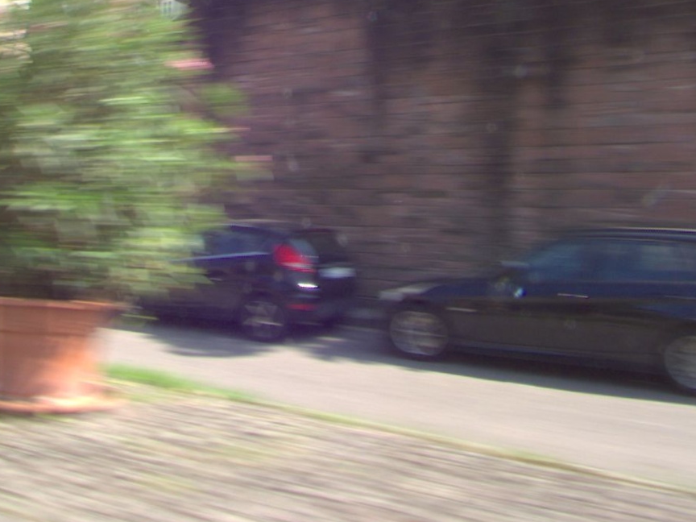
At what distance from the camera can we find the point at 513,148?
37.2 ft

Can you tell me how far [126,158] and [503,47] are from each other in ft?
28.0

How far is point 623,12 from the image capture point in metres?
10.6

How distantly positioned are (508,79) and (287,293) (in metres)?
4.38

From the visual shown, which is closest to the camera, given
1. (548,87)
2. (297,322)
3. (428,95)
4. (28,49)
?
(28,49)

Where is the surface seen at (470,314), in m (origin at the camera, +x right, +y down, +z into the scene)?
(1.22, 0.52, 8.55)

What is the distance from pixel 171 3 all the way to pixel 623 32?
7.82 m

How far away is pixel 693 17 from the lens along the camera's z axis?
1035 cm

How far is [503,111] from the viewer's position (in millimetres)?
11400

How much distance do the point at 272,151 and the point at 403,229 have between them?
2591 millimetres

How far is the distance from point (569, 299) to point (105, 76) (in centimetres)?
528

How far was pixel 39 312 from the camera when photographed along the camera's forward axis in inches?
160

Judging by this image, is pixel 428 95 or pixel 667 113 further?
pixel 428 95

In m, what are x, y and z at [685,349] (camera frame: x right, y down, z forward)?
(2.84, 0.70, 7.42)

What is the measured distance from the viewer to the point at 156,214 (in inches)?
175

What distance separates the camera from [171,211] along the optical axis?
4.66 meters

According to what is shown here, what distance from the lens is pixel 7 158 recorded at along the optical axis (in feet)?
12.8

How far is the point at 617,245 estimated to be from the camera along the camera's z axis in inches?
317

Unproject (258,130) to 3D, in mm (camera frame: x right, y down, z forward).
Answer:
(-1512, -2105, 13141)

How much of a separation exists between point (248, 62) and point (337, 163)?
239 centimetres

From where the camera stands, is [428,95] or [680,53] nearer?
[680,53]

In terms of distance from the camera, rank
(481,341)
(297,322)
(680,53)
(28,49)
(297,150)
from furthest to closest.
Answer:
(297,150) > (680,53) > (297,322) > (481,341) > (28,49)
